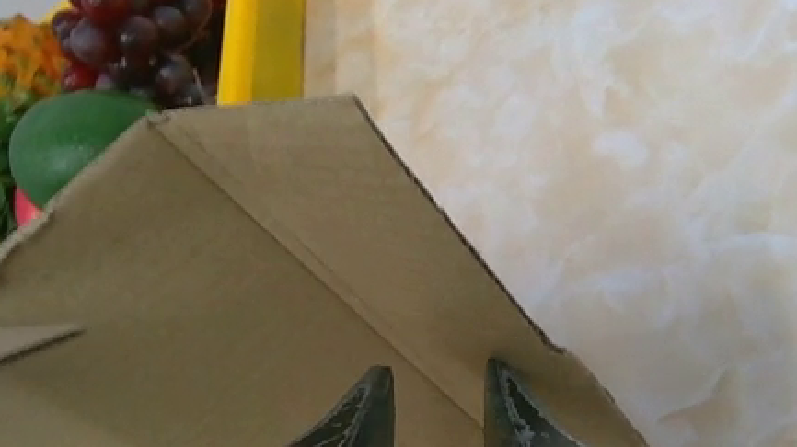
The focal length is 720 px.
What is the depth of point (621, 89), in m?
0.292
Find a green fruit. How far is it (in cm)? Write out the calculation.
Location: (63, 131)
Edges: (14, 177), (113, 91)
Span in the image = √((113 − 14)² + (177 − 91)²) = 131 px
Real span ≈ 6.1 cm
Depth = focal length × real span ÷ span in the image = 720 × 6.1 ÷ 131 = 33.5 cm
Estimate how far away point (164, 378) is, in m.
0.162
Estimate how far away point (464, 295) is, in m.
0.143
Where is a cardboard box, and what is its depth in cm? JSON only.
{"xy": [251, 254], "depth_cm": 14.9}
